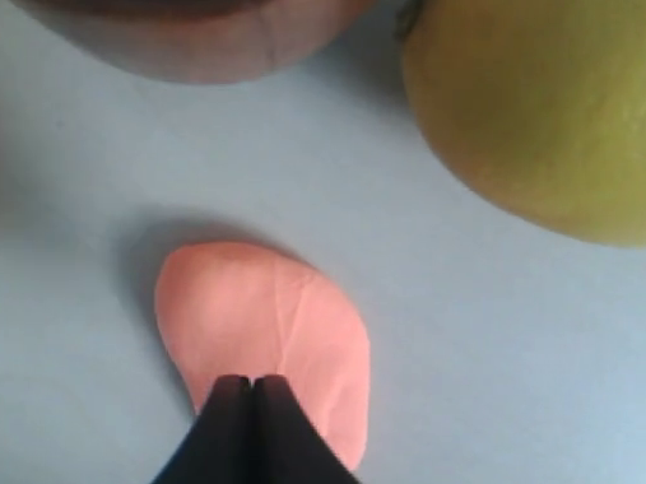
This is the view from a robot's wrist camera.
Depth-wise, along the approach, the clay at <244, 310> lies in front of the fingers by 28 mm.
